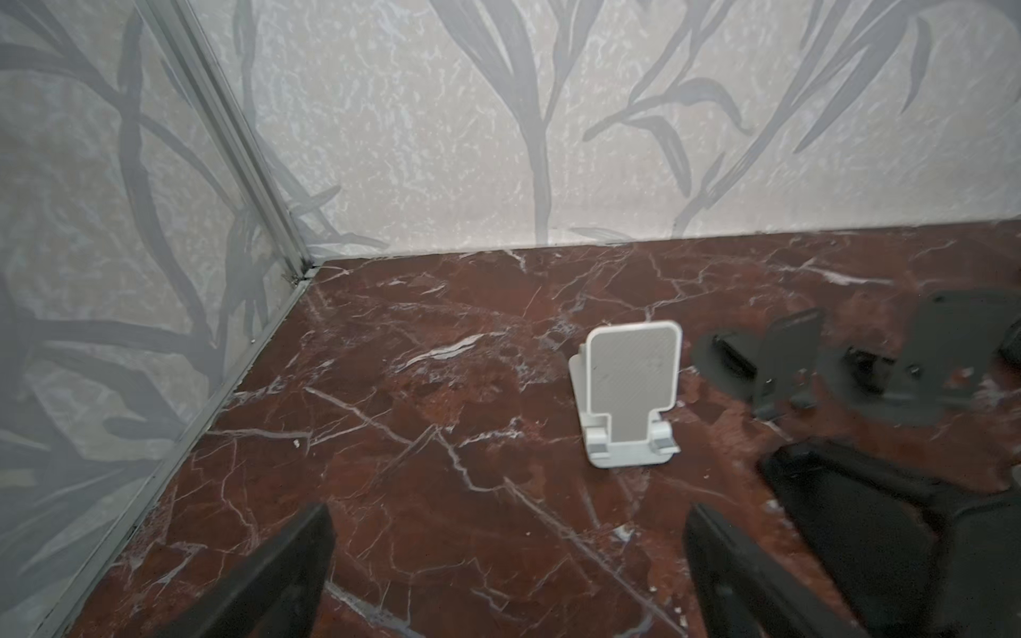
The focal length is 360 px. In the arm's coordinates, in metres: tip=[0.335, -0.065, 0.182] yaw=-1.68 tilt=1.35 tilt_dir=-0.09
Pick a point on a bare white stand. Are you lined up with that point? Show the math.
Bare white stand: at (629, 387)
Where the gripper would land if lowered straight down: below the picture
Offset right in the picture ≈ 0.083 m
Offset up in the picture ≈ 0.133 m
Picture right, in the arm's axes = (cos(yaw), sin(yaw)) = (cos(-1.68), sin(-1.68)) = (-0.109, -0.994)
Picture up, in the arm's axes = (-sin(yaw), cos(yaw)) = (0.994, -0.109)
Move = offset right * picture right + offset up * picture up = 0.083 * (-0.109, -0.994) + 0.133 * (0.994, -0.109) = (0.123, -0.097) m
Target = tip + move = (0.335, -0.065) + (0.123, -0.097) = (0.458, -0.162) m
Length of the move = sqrt(0.123^2 + (-0.097)^2) = 0.157 m
Lined up (within 0.02 m)? 0.157 >= 0.02, so no
